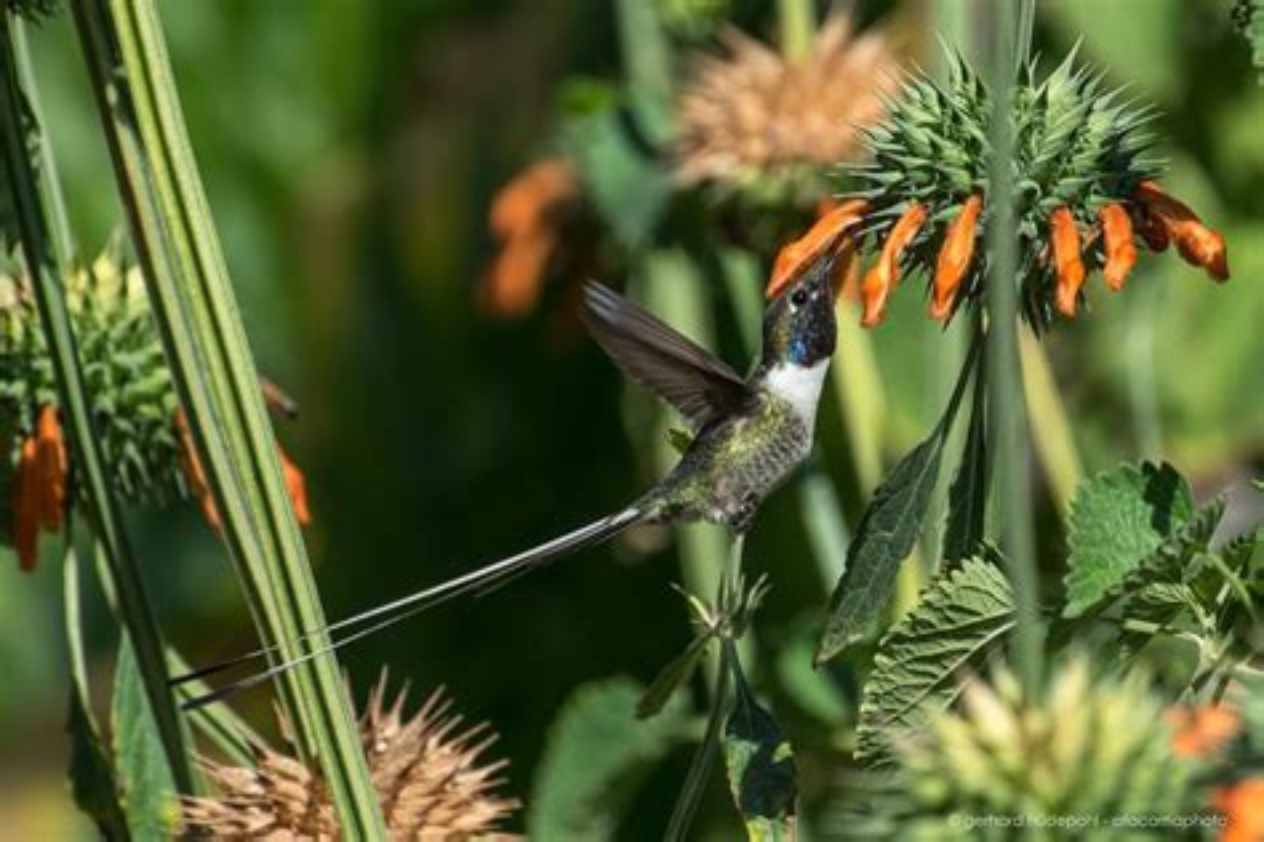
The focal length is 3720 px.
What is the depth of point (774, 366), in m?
0.691
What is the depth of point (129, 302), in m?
0.732
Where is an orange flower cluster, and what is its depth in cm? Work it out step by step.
Pixel: (961, 246)
Endpoints: (774, 267), (1222, 241)
Span in the image = √((1222 − 774)² + (267 − 241)²) = 449 px
Physical span ≈ 7.3 cm
Depth = focal length × physical span / span in the image = 3720 × 7.3 / 449 = 60.5 cm
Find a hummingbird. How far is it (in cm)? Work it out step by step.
Pixel: (705, 467)
Endpoints: (188, 707), (833, 334)
Span in the image = √((833 − 188)² + (707 − 334)²) = 745 px
Physical span ≈ 13.8 cm
Depth = focal length × physical span / span in the image = 3720 × 13.8 / 745 = 68.9 cm
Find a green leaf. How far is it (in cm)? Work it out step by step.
Pixel: (889, 531)
Endpoints: (822, 662), (980, 337)
Span in the image = √((980 − 822)² + (662 − 337)²) = 361 px
Physical span ≈ 5.8 cm
Depth = focal length × physical span / span in the image = 3720 × 5.8 / 361 = 59.8 cm
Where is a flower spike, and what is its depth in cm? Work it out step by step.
Pixel: (1052, 179)
Endpoints: (796, 243), (1222, 238)
Span in the image = √((1222 − 796)² + (243 − 238)²) = 426 px
Physical span ≈ 7.1 cm
Depth = focal length × physical span / span in the image = 3720 × 7.1 / 426 = 62.0 cm
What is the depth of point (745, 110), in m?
0.938
